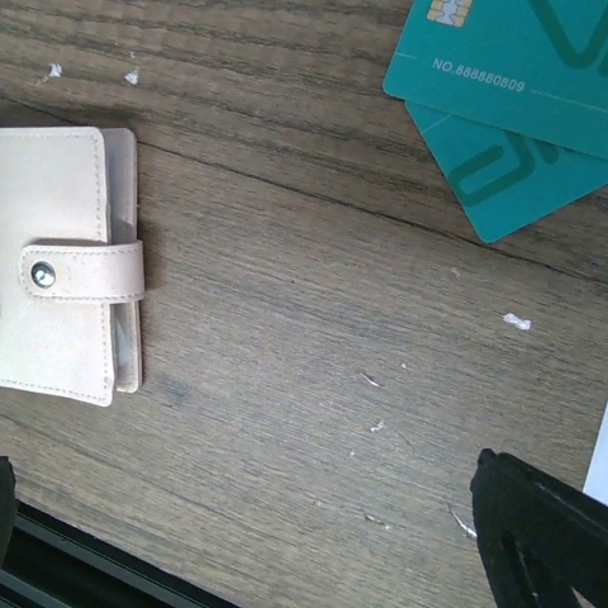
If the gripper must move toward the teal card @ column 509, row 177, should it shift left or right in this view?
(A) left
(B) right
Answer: (B) right
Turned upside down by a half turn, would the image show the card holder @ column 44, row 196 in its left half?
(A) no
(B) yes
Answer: (A) no
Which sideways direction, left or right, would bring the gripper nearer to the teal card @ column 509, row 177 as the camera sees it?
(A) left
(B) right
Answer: (B) right
